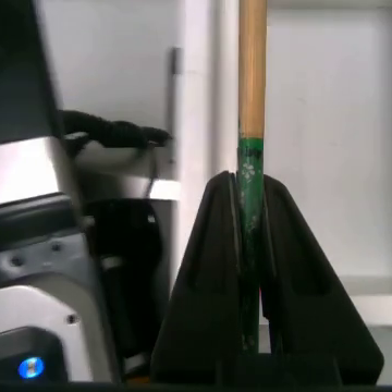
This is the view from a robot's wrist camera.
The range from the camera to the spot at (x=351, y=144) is 34.9 cm.
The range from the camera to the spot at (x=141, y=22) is 80.6 cm.
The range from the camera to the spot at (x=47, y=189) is 29.5 cm.
